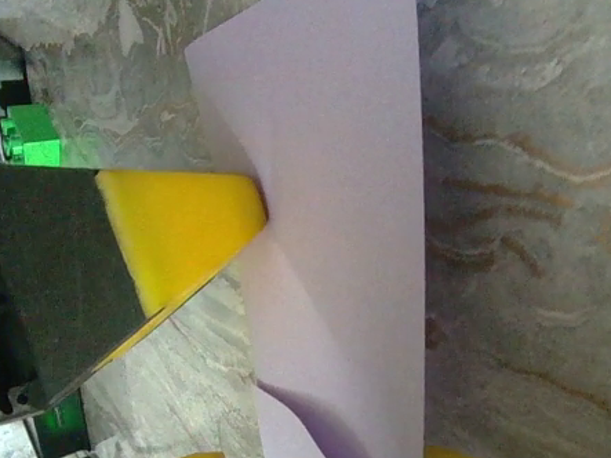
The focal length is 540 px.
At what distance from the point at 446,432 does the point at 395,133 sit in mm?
60

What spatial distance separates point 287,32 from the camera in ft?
0.388

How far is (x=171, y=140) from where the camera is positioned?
18.4 cm

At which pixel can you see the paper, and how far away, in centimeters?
(334, 200), 11.6 centimeters

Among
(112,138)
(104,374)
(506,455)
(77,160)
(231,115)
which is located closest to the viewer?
(506,455)

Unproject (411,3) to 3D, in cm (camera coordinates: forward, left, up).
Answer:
(8.9, -1.7, 3.6)

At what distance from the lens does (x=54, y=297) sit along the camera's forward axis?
124 mm

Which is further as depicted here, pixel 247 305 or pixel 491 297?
pixel 247 305

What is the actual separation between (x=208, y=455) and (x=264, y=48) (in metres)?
0.089

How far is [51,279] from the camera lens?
0.124 meters

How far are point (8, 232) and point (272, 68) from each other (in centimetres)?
7.1

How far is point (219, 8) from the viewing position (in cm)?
14.2

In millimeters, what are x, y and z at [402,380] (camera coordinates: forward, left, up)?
(108, -20, -31)

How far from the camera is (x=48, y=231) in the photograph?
0.122 m

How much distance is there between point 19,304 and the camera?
0.125 meters

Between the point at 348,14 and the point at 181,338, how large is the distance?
0.520ft

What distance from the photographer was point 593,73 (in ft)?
0.233

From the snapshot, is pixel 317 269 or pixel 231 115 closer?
pixel 317 269
